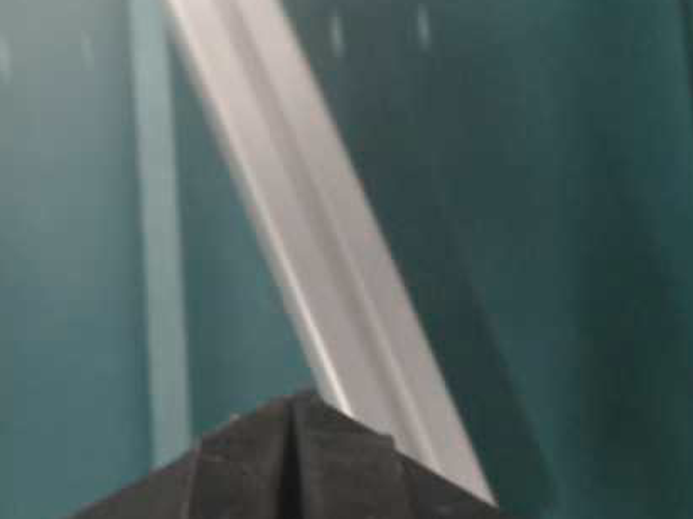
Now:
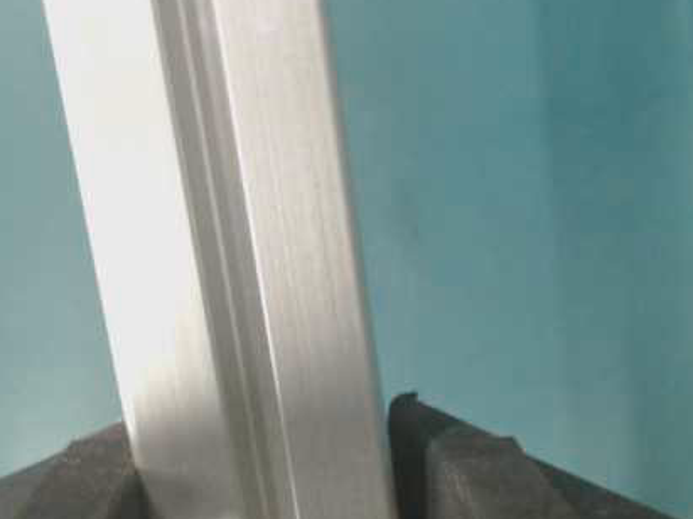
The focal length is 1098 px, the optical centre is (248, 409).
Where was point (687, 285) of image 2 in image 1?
out of view
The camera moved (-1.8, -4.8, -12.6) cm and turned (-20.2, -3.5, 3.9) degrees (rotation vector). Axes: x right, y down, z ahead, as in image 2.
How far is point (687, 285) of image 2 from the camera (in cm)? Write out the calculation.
Same point in image 1: out of view, so can't triangulate
Depth by eye ≈ 46.7 cm
